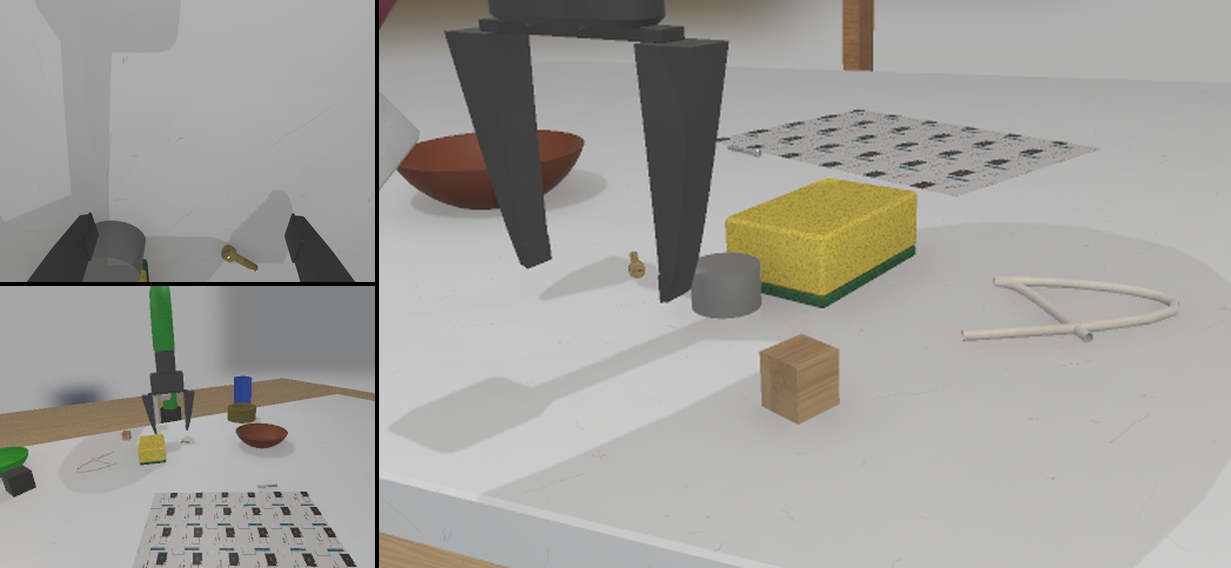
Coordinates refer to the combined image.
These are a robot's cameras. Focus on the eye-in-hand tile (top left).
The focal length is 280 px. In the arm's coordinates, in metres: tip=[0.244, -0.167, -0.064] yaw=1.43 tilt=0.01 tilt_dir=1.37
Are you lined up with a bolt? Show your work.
Bolt: at (232, 255)
Going straight down, the gripper lands at: (190, 193)
Gap right in the image ≈ 0.026 m
Gap up in the image ≈ -0.048 m
Image right, in the arm's axes = (cos(yaw), sin(yaw)) = (cos(1.43), sin(1.43)) = (0.140, 0.990)
Image up, in the arm's axes = (-sin(yaw), cos(yaw)) = (-0.990, 0.140)
Move = gap right × image right + gap up × image up = 0.026 × (0.140, 0.990) + (-0.048) × (-0.990, 0.140) = (0.051, 0.019) m
New position = tip + move = (0.244, -0.167) + (0.051, 0.019) = (0.295, -0.148) m
Distance to move = √(0.051² + 0.019²) = 0.054 m
Lined up (within 0.02 m)? 0.054 ≥ 0.02, so no
